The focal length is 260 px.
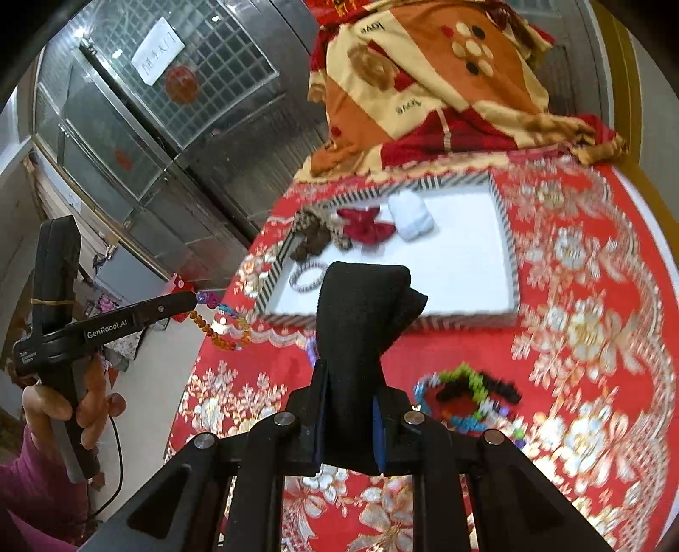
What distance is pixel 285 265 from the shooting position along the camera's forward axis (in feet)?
1.365

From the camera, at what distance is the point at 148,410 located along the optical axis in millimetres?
1866

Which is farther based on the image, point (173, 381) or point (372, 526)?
point (173, 381)

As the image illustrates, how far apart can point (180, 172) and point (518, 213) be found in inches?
52.10

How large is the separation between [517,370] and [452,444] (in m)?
0.191

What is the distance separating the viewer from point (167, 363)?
2067mm

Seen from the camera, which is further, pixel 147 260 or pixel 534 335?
pixel 147 260

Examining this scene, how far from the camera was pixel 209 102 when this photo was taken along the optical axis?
0.671 m

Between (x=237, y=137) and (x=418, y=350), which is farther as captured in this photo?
(x=237, y=137)

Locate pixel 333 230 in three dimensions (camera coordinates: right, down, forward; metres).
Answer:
(-0.013, -0.111, 0.398)

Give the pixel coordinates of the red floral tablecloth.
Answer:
[594,322]

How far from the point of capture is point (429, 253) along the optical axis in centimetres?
31.8

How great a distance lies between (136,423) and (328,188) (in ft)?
9.576

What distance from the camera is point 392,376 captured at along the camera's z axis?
0.849 ft

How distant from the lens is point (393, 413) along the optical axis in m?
0.082

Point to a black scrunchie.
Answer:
(455, 390)

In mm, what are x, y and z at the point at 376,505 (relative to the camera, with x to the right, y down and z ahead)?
(32, 190, 190)

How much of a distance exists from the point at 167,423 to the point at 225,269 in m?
1.376

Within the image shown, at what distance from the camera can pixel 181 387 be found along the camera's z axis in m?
1.780
